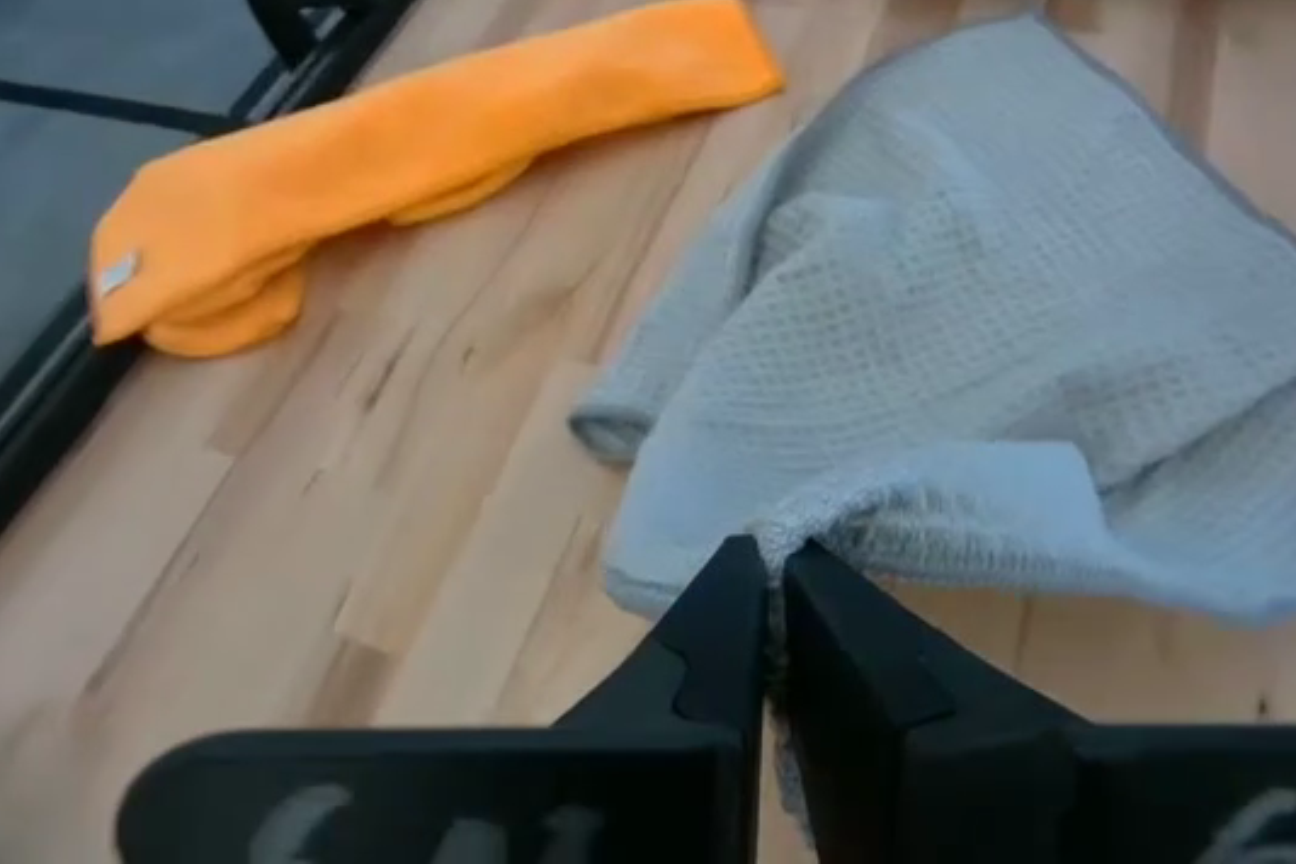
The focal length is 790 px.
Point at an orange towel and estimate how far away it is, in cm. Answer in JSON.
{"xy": [394, 149], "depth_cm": 41.2}
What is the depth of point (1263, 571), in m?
0.227
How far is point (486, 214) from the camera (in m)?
0.423
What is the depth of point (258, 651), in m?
0.321
